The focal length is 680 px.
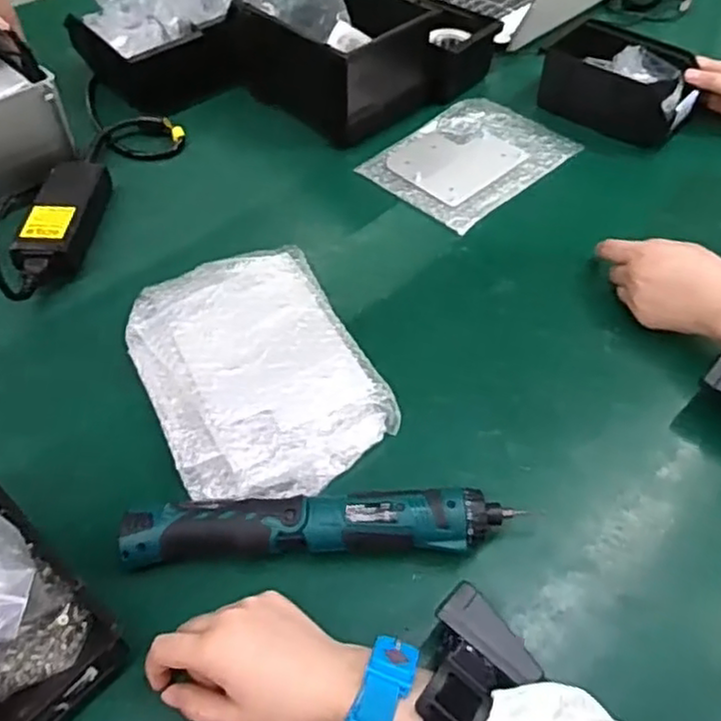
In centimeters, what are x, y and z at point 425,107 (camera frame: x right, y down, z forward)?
(8.3, -32.1, 85.5)

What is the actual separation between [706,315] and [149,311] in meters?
0.48

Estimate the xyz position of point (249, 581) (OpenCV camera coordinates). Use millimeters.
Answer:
(-77, 153, 476)

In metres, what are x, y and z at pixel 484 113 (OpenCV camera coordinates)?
(0.152, -0.302, 0.825)

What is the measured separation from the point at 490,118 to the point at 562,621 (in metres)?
0.59

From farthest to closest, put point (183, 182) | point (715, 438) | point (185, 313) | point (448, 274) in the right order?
point (183, 182) → point (448, 274) → point (185, 313) → point (715, 438)

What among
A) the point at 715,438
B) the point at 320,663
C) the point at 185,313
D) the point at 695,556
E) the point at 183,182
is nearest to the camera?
the point at 320,663

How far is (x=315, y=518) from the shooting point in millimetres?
466

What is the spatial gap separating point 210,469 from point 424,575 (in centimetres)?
17.4

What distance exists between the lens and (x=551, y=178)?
75.0cm

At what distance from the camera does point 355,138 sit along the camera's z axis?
2.571 ft

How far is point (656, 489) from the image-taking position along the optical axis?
1.704 ft

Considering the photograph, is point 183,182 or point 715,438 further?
point 183,182

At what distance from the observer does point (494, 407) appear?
574 millimetres

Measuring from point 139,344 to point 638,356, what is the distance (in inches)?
17.18

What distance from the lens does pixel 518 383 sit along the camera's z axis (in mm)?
593

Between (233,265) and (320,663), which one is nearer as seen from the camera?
(320,663)

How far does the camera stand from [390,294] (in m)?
0.65

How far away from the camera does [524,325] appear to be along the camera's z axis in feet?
2.08

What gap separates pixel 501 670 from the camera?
404mm

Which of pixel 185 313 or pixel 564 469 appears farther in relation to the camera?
pixel 185 313

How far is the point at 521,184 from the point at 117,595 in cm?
56.4

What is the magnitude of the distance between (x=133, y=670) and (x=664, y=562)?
14.35 inches
